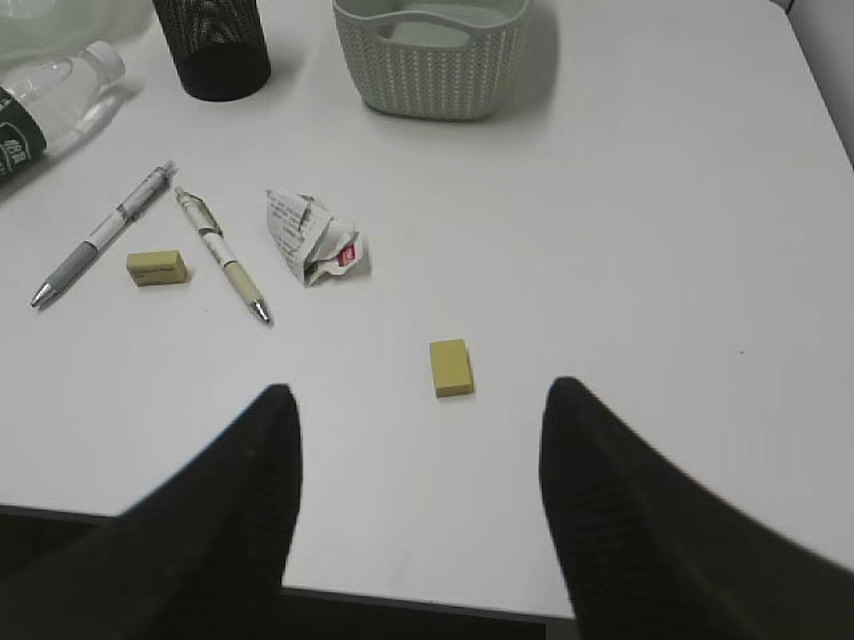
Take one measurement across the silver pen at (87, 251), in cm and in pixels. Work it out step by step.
True span ≈ 14.4 cm
Edge pixels: (33, 306), (173, 166)
Apparent span = √((173 − 33)² + (306 − 166)²) = 198 px
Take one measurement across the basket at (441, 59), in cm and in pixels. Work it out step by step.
True span ≈ 13.4 cm
Edge pixels: (346, 60), (521, 60)
Apparent span = 521 − 346 = 175 px
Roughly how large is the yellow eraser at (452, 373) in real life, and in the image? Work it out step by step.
True span ≈ 3.3 cm
Edge pixels: (448, 340), (455, 394)
Apparent span = √((455 − 448)² + (394 − 340)²) = 54 px
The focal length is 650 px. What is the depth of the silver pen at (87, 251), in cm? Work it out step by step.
Depth = focal length × true span ÷ apparent span = 650 × 14.4 ÷ 198 = 47.3 cm
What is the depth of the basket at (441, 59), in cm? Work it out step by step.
Depth = focal length × true span ÷ apparent span = 650 × 13.4 ÷ 175 = 49.8 cm
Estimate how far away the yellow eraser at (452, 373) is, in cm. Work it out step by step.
Depth = focal length × true span ÷ apparent span = 650 × 3.3 ÷ 54 = 39.7 cm
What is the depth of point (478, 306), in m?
0.417
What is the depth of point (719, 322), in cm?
40.6
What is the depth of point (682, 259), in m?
0.438
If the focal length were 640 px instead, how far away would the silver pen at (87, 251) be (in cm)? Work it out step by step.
Depth = focal length × true span ÷ apparent span = 640 × 14.4 ÷ 198 = 46.5 cm
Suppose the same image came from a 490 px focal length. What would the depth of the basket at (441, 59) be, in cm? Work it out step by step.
Depth = focal length × true span ÷ apparent span = 490 × 13.4 ÷ 175 = 37.5 cm
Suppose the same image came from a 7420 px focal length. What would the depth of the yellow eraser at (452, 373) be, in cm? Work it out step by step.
Depth = focal length × true span ÷ apparent span = 7420 × 3.3 ÷ 54 = 453.4 cm
